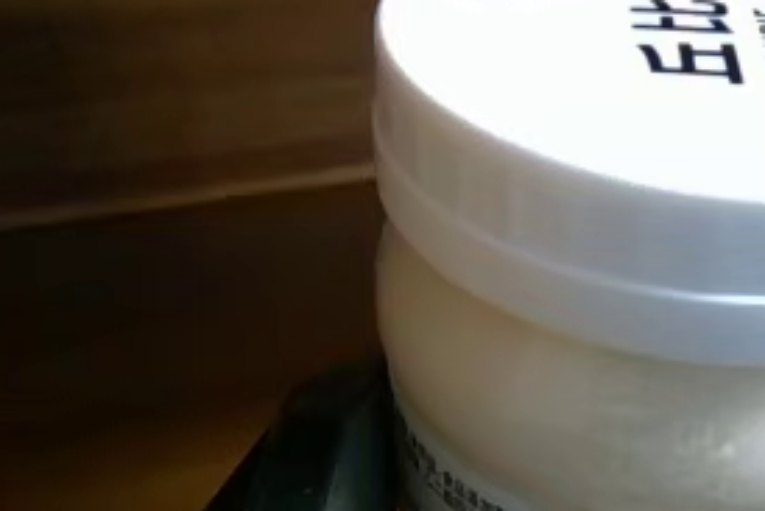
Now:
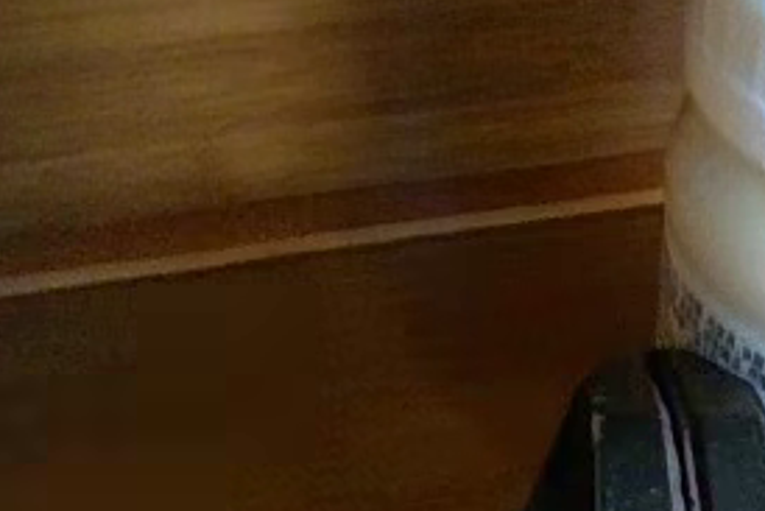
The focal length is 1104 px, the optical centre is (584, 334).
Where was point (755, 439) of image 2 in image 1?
on the gripper
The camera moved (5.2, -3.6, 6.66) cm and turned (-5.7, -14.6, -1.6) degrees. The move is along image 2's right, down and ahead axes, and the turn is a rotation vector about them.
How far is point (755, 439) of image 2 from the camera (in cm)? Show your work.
Match in image 1: it moves with the camera, so can't triangulate
Depth ≈ 8.5 cm
